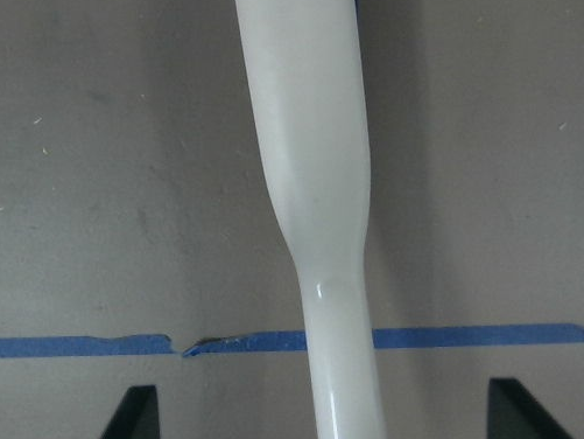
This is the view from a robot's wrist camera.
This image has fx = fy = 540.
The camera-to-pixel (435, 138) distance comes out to 0.235 m.
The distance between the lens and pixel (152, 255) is 0.245 m.
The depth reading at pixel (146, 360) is 0.256 m.
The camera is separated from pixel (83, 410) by 0.261 m.
